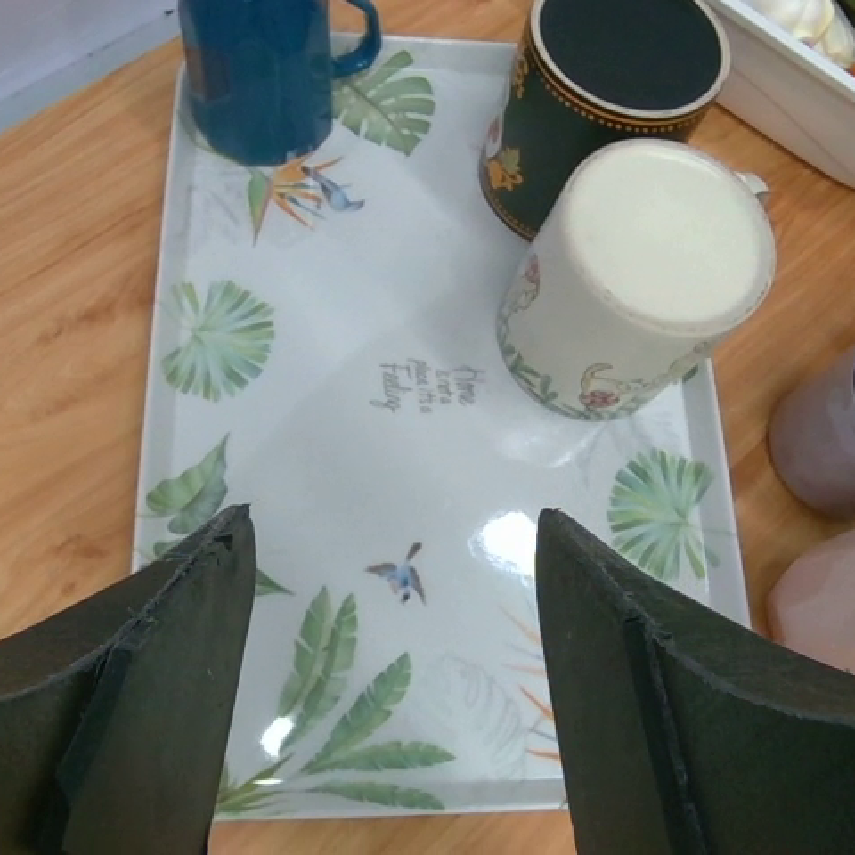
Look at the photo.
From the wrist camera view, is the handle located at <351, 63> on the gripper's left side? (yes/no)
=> Yes.
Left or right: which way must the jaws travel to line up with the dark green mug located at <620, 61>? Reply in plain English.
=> Horizontally, the dark green mug located at <620, 61> is offset from the gripper to the right.
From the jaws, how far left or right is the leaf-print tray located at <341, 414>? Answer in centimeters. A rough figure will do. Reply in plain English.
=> The side-to-side move that centers the gripper on the leaf-print tray located at <341, 414> is 3 centimeters left.
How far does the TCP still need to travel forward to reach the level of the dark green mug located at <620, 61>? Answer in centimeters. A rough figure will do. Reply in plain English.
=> Only counting the approach direction, the dark green mug located at <620, 61> is forward of the fingertip plane by 29 centimeters.
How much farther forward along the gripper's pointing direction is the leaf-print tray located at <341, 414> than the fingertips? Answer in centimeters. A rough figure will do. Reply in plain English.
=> The gripper's remaining advance to be level with the leaf-print tray located at <341, 414> is 19 centimeters.
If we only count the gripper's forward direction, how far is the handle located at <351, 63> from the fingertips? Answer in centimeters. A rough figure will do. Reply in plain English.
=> Projected onto the approach axis, the distance from the fingertips to the handle located at <351, 63> comes to 40 centimeters.
